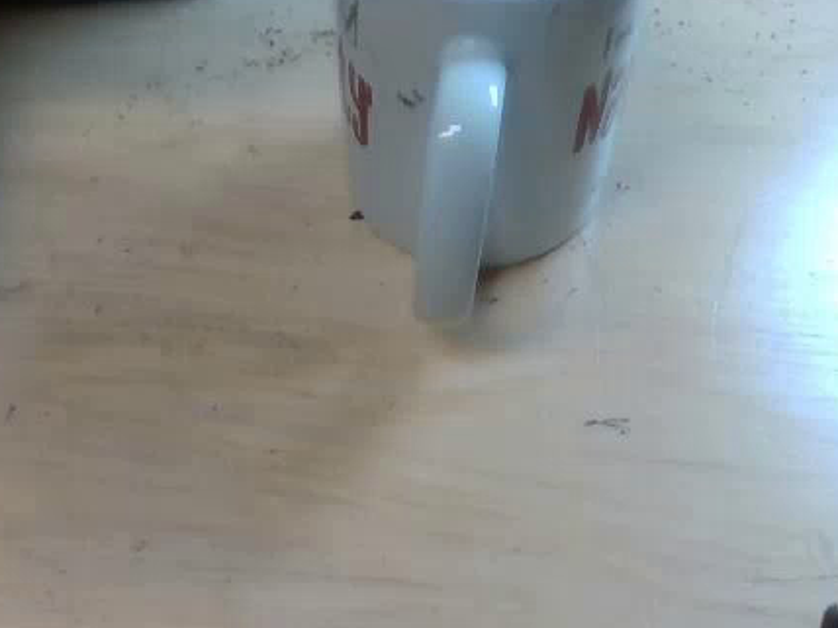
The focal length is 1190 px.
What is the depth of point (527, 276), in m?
0.358
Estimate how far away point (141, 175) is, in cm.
38.2
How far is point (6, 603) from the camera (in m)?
0.306
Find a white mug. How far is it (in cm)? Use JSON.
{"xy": [508, 126], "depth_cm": 30.9}
